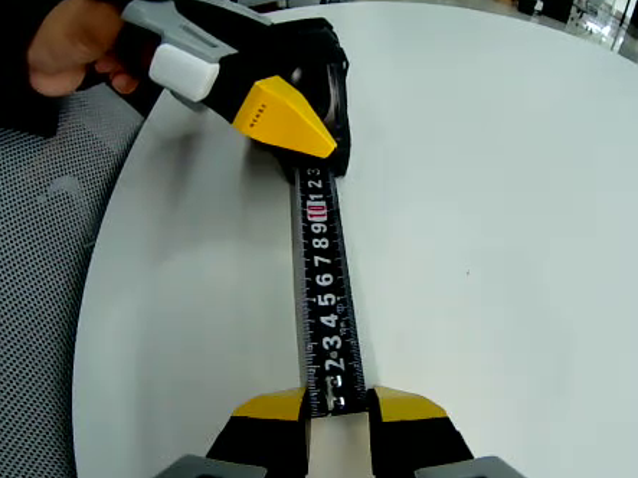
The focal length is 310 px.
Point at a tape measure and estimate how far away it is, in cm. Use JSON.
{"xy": [334, 373], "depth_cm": 11.1}
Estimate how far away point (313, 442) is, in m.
0.114
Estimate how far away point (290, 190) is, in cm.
18.4
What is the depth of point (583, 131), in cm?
21.3
